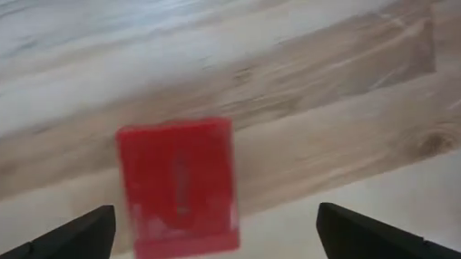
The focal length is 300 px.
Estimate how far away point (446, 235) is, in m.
0.17
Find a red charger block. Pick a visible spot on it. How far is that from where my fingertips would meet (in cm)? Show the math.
Where the fingertips would meet: pixel (220, 217), depth ≈ 11.0 cm
Red charger block: pixel (176, 154), depth ≈ 12.1 cm
Forward = object depth - fingertip depth = 12.1 - 11.0 = 1.1 cm
Right of the fingertips ≈ -1.7 cm
Down from the fingertips ≈ -2.4 cm
Total distance = √(forward² + right² + down²) = √(1.1² + (-1.7)² + (-2.4)²) = 3.1 cm
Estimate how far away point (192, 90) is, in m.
0.14
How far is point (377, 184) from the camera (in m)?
0.16
